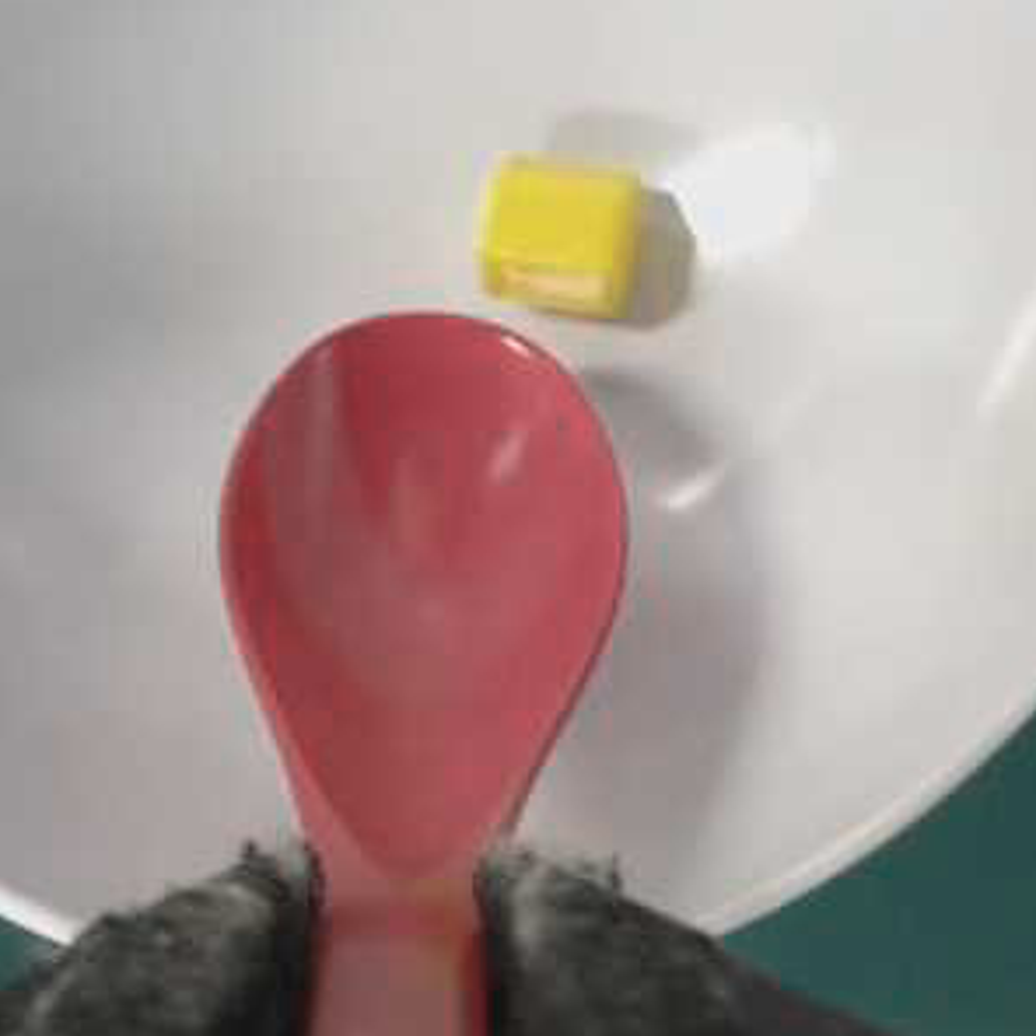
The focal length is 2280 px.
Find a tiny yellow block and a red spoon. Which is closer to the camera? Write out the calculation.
Tiny yellow block: pixel (558, 232), depth ≈ 23.0 cm
Red spoon: pixel (400, 558), depth ≈ 18.3 cm
Depths: 18.3 < 23.0
Answer: red spoon
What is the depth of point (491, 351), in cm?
19.8
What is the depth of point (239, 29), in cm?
24.3
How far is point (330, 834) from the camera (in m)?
0.152
